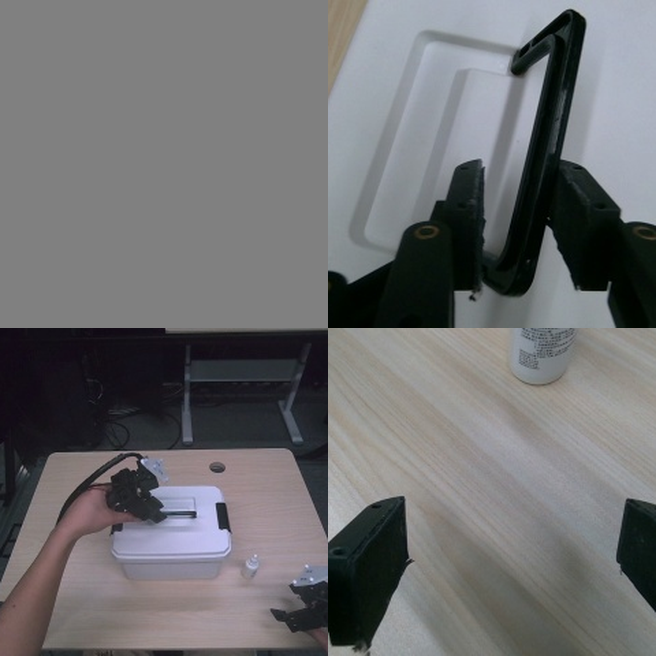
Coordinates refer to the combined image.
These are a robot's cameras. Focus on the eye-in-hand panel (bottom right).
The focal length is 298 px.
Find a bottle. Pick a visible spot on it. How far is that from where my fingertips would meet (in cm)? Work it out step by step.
Where the fingertips would meet: at (507, 509), depth ≈ 11.2 cm
Bottle: at (543, 353), depth ≈ 12.9 cm
Forward = object depth - fingertip depth = 12.9 - 11.2 = 1.7 cm
Right of the fingertips ≈ 1.7 cm
Down from the fingertips ≈ -6.7 cm
Distance = √(forward² + right² + down²) = √(1.7² + 1.7² + (-6.7)²) = 7.1 cm
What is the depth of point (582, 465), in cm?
13.7
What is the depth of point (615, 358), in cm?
15.4
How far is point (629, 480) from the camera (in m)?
0.13
